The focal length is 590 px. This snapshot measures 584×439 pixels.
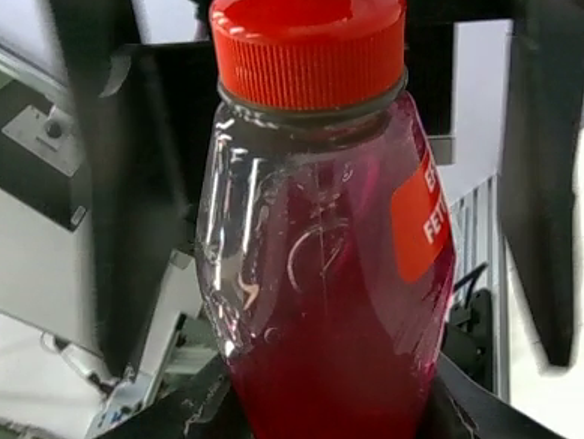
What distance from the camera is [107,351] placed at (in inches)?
5.04

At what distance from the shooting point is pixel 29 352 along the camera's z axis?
3056 mm

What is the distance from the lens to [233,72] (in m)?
0.079

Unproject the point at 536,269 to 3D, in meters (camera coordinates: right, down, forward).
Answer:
(0.054, 0.011, 0.126)

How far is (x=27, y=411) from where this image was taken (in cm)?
299.1

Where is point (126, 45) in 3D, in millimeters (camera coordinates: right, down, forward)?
(-39, -41, 147)

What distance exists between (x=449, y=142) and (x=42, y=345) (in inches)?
128.09

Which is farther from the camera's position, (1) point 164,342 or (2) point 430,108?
(1) point 164,342

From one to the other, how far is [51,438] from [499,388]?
9.583ft

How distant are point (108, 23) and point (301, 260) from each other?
3.61 inches

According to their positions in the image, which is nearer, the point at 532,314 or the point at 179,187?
the point at 532,314

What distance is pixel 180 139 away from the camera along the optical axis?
0.167 metres

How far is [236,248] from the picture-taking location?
86mm

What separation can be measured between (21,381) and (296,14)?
335.5 centimetres

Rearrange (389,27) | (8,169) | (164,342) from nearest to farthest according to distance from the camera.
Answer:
(389,27), (8,169), (164,342)

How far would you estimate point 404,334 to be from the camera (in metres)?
0.088

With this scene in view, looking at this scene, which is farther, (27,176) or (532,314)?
(27,176)

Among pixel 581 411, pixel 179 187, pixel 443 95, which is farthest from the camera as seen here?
pixel 581 411

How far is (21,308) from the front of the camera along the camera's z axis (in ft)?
7.545

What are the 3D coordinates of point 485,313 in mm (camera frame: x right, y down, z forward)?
(240, 116, 705)

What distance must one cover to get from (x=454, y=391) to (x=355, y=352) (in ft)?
0.078

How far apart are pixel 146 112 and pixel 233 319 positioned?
0.076 meters

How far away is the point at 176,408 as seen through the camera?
3.66 inches
